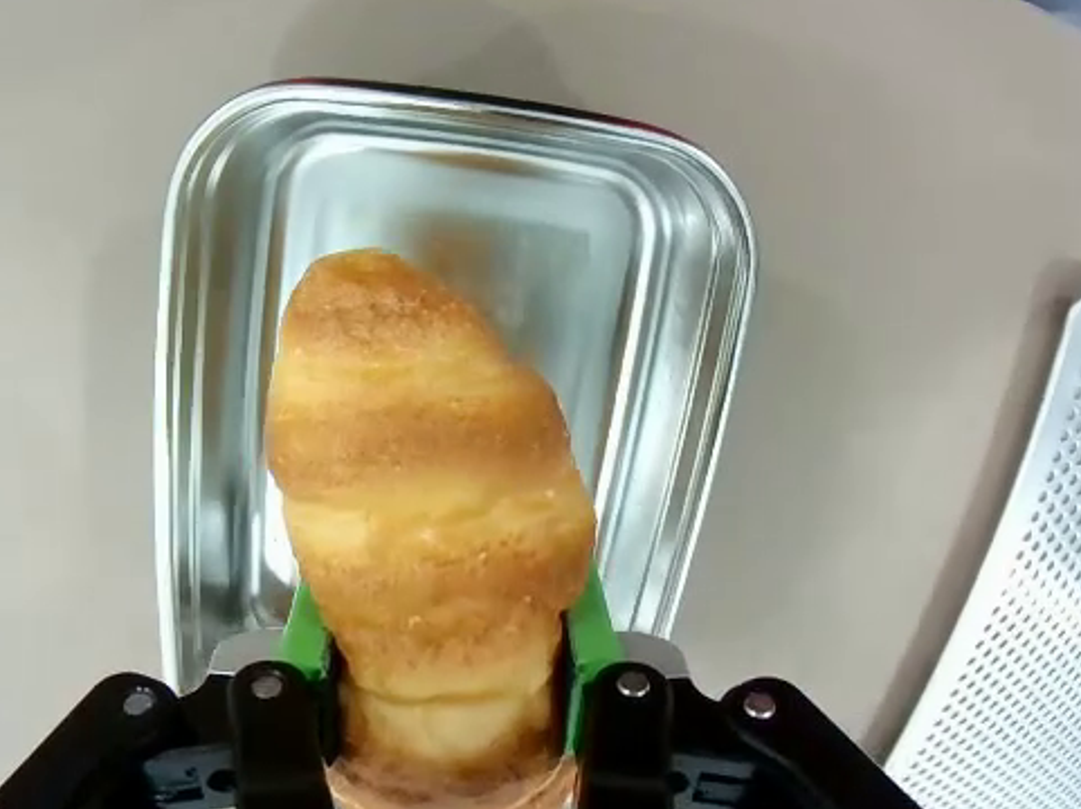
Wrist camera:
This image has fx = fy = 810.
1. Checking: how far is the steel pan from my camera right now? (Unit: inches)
7.5 inches
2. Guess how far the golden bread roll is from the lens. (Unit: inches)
4.2 inches
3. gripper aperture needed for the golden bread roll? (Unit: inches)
1.7 inches
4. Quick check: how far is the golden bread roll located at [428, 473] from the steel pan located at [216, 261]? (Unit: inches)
4.2 inches
